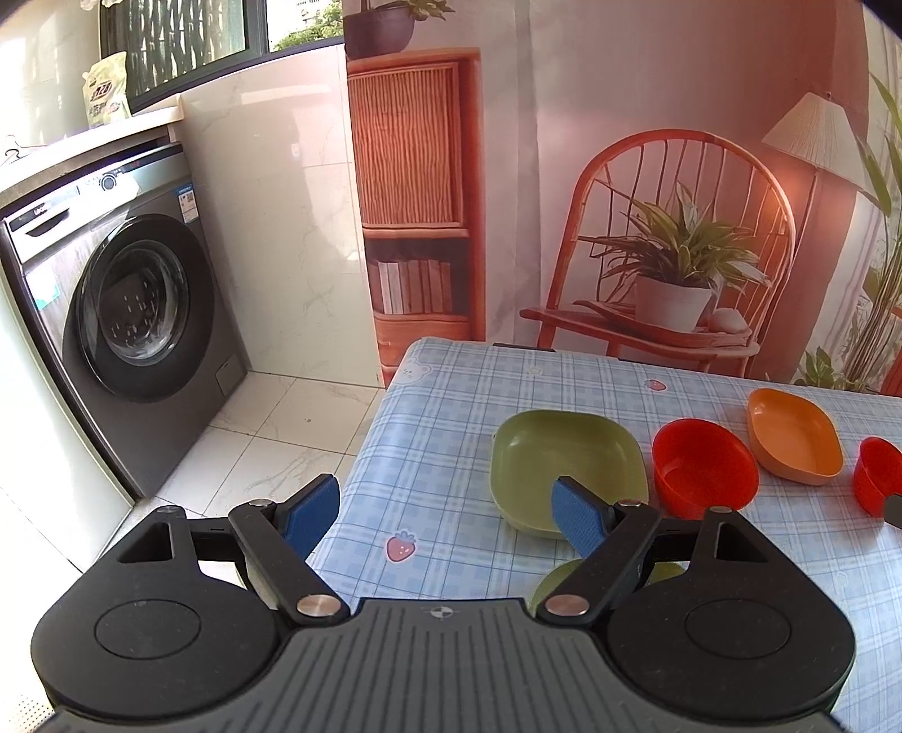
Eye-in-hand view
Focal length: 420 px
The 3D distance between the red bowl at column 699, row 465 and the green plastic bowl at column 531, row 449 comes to 18.3cm.
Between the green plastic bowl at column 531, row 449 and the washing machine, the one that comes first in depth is the green plastic bowl.
